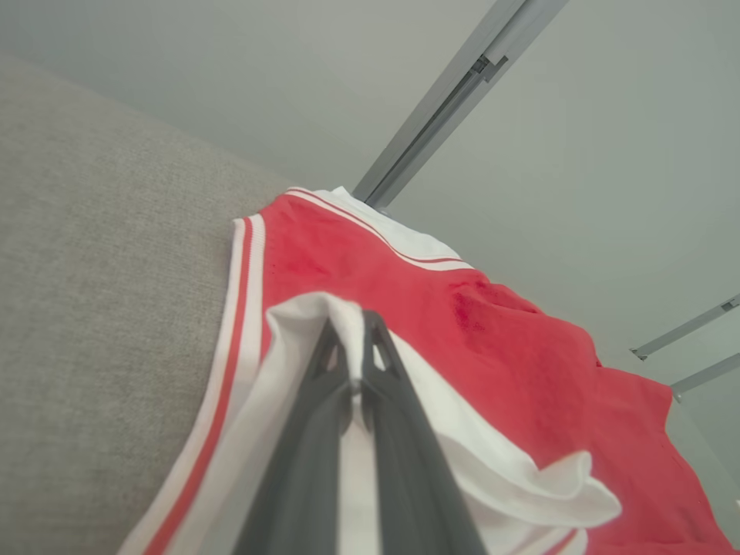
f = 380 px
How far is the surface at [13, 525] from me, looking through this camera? 7.4 centimeters.
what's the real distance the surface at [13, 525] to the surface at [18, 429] 2.1 centimeters.
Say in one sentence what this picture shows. A dark gripper is at a fold of white cloth, with red fabric and striped trim lying behind it on a grey surface.
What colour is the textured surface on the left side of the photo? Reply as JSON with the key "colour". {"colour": "grey"}
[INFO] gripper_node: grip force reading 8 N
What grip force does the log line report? The log reports a grip force of 8 N.
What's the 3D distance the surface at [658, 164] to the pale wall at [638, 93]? 15.0 centimeters.
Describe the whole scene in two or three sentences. Red and white cloth with striped edging is spread over a grey, fabric-like surface, and the dark jaws of a gripper reach in from the bottom to a white fold. Behind it are pale, plain panels with metal strips running at an angle. The view is tilted and the gripper is blurry.
